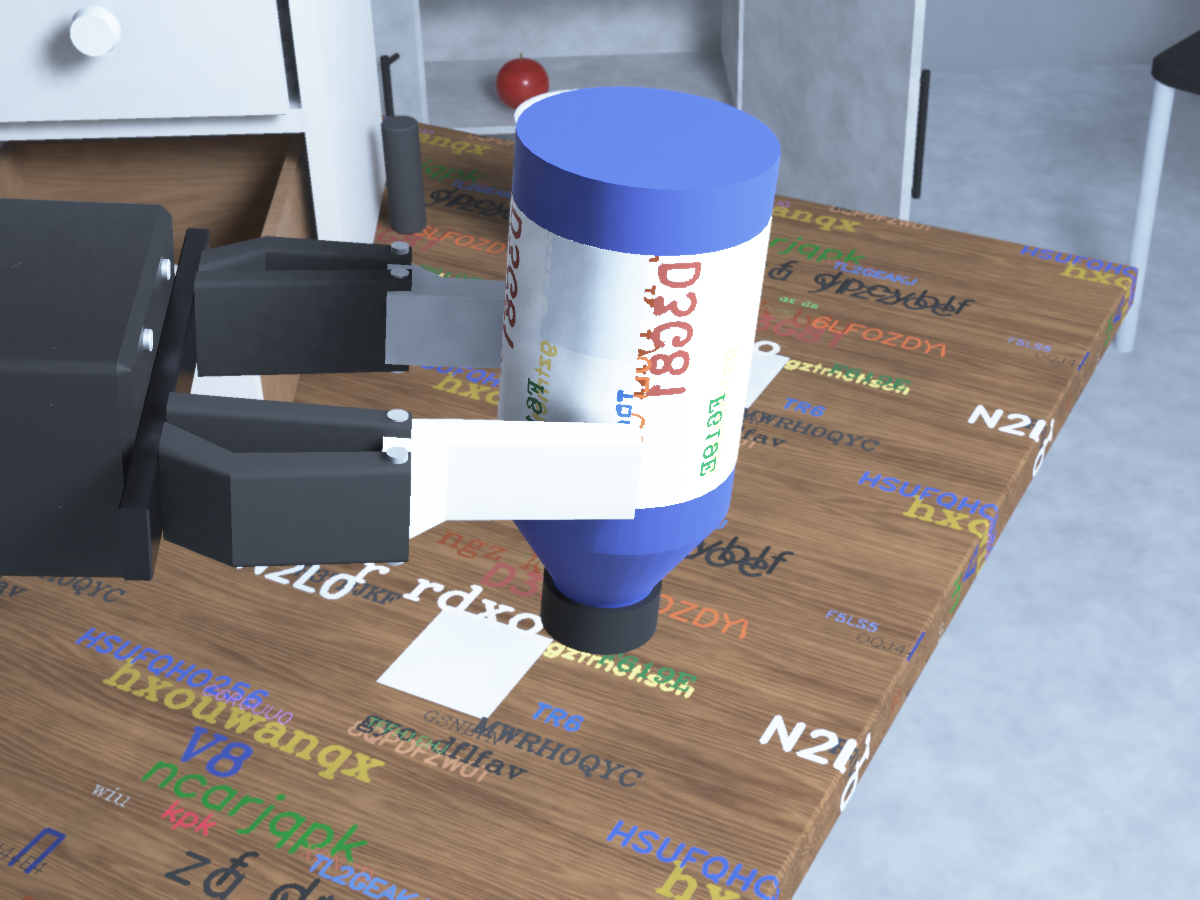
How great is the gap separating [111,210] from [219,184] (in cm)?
74.7

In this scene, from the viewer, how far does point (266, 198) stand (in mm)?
1163

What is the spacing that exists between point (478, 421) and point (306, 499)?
0.143 feet

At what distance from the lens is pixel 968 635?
7.273 feet

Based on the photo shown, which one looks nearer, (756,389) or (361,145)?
(756,389)

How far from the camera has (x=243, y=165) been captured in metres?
1.150

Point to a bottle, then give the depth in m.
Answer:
[634, 326], 0.388 m

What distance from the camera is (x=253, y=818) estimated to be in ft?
2.659

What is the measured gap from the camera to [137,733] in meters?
0.859

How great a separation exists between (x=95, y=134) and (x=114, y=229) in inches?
27.64

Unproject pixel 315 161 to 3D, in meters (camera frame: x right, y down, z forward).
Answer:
(-0.171, -0.174, 1.094)

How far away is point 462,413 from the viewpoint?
108.4 cm

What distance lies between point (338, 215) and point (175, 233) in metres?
0.130

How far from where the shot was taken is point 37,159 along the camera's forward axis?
114.6 centimetres

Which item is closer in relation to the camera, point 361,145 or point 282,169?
point 282,169

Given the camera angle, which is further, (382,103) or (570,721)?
(382,103)

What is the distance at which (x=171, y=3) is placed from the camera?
1.027 meters

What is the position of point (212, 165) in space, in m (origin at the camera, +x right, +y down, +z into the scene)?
(-0.245, -0.180, 1.150)
